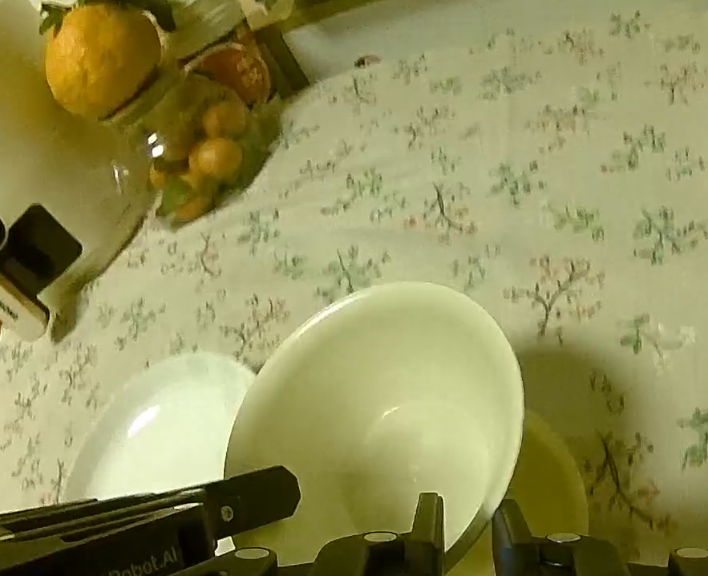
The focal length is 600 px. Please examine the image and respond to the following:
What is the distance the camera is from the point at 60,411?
1.516ft

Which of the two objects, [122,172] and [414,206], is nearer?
[414,206]

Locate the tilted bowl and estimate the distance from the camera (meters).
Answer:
[380, 388], 0.199 meters

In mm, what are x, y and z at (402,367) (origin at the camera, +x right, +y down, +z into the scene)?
(16, 26, 194)

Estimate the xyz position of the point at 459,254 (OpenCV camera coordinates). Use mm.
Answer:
(63, -20, 353)

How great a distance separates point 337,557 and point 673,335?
0.237 m

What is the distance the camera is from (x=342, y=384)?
0.201 meters

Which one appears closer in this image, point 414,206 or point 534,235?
point 534,235

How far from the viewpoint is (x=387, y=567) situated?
90mm

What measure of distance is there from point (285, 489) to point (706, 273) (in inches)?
9.41

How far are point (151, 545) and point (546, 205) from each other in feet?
0.984

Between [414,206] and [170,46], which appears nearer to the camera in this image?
[414,206]

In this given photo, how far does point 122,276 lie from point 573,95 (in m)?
0.417

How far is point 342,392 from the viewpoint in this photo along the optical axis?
0.659ft

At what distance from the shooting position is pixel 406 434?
0.629 feet

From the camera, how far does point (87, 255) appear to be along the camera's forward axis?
543 mm

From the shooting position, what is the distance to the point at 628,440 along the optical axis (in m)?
0.240

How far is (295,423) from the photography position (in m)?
0.199

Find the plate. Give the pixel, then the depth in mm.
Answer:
[156,430], 349 mm
